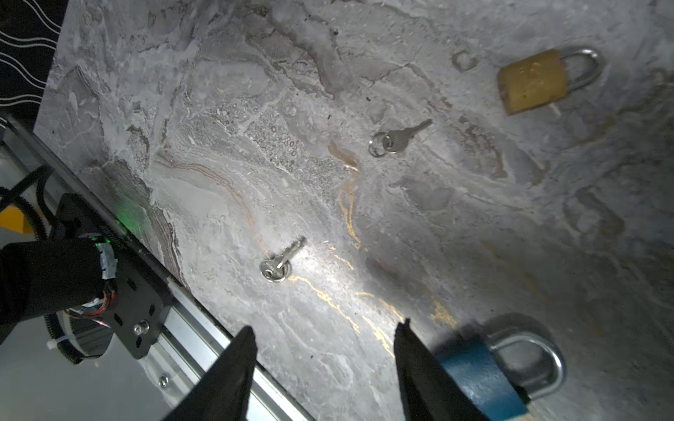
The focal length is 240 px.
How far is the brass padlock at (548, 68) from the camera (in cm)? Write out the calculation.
Real span ≈ 2.5 cm
Edge pixels: (542, 52), (560, 99)
Apparent span = sqrt((560 - 542)^2 + (99 - 52)^2) = 50 px
Depth = focal length * real span / apparent span = 240 * 2.5 / 50 = 12.0 cm
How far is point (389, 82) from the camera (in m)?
0.16
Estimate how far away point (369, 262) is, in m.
0.16
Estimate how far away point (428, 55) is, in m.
0.15
